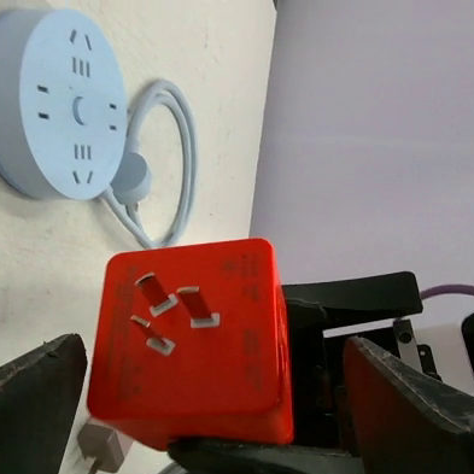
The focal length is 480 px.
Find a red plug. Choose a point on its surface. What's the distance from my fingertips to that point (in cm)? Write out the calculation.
Where the fingertips would meet: pixel (212, 347), depth ≈ 14.9 cm
Red plug: pixel (192, 362), depth ≈ 14.3 cm
Ahead = object depth - fingertip depth = 14.3 - 14.9 = -0.6 cm
Right of the fingertips ≈ -0.6 cm
Down from the fingertips ≈ 0.4 cm
Total distance = √(ahead² + right² + down²) = √((-0.6)² + (-0.6)² + 0.4²) = 0.9 cm
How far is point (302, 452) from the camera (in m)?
0.18
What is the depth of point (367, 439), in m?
0.12
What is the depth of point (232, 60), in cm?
57.8
